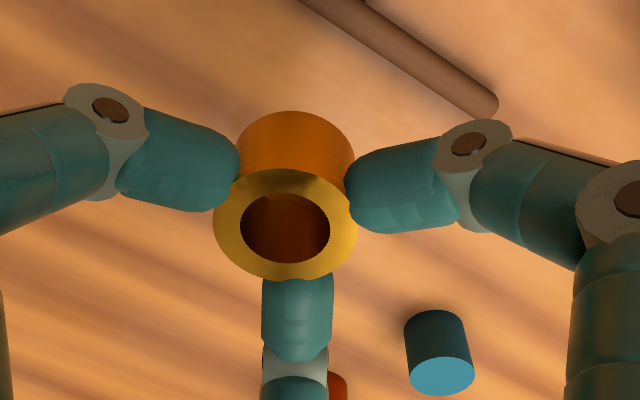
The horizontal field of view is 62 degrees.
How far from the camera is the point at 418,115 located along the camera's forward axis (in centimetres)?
18.5

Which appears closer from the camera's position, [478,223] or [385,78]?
[478,223]

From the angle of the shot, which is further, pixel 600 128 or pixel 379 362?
pixel 379 362

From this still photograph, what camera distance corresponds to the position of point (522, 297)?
0.777 ft

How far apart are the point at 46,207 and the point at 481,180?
0.238 feet

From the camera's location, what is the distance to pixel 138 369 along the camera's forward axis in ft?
0.899

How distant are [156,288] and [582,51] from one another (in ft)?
0.632

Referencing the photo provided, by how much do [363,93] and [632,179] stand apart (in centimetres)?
11.4

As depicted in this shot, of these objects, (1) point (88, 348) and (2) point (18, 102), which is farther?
(1) point (88, 348)

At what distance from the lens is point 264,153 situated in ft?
0.372

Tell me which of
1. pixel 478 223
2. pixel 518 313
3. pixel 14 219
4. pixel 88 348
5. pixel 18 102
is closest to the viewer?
pixel 14 219

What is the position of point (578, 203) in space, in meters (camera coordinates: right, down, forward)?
(0.037, 0.001, 0.077)

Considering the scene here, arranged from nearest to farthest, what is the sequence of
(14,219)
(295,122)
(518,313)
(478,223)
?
1. (14,219)
2. (478,223)
3. (295,122)
4. (518,313)

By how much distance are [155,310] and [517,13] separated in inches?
7.65

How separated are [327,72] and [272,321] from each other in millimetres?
87

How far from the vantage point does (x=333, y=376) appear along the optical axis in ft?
0.885

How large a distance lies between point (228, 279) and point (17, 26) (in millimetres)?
125

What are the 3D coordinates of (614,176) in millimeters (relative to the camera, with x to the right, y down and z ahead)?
(43, -3, 77)

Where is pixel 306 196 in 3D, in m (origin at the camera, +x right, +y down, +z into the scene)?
(-0.003, -0.001, 0.111)

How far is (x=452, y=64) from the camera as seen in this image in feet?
0.553

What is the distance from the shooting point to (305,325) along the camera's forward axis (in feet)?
0.419

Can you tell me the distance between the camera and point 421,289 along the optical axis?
9.26 inches

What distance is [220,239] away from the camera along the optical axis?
11.9cm
